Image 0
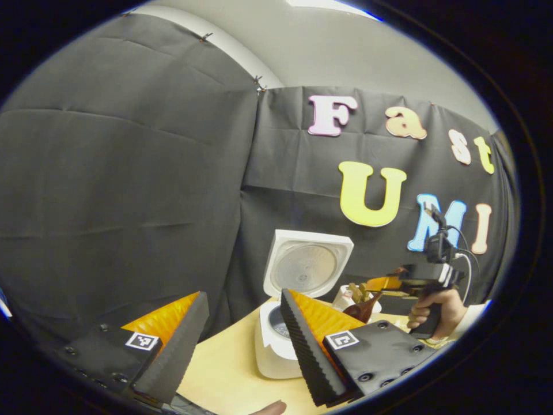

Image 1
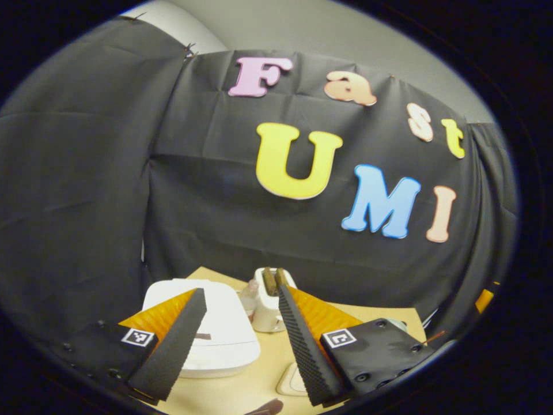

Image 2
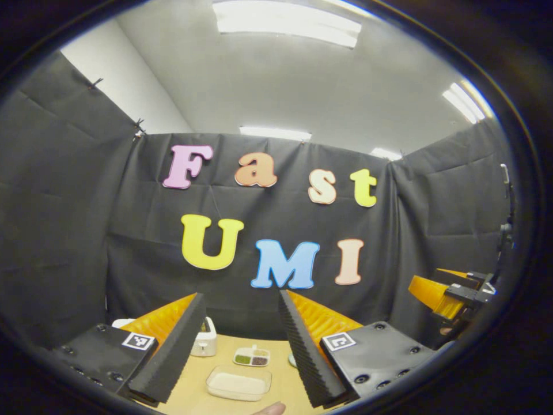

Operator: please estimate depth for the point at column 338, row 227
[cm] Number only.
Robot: 101.9
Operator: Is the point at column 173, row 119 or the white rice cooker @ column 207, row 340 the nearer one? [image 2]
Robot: white rice cooker @ column 207, row 340
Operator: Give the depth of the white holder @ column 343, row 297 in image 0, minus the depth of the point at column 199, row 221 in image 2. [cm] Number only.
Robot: -41.4
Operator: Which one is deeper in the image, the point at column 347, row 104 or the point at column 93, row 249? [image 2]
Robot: point at column 347, row 104
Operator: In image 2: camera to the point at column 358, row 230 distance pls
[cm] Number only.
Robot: 102.1
